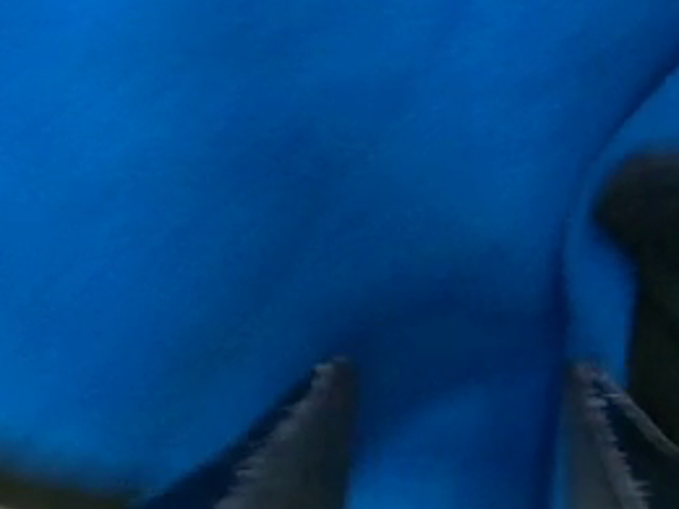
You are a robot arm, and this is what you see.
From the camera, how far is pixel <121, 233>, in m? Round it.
Around 0.13 m.

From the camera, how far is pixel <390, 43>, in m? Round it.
Around 0.13 m.

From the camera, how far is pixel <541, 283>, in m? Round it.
Around 0.15 m.

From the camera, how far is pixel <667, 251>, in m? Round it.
Around 0.13 m.

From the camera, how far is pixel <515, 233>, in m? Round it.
Around 0.14 m.

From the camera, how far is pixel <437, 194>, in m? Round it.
Around 0.14 m.

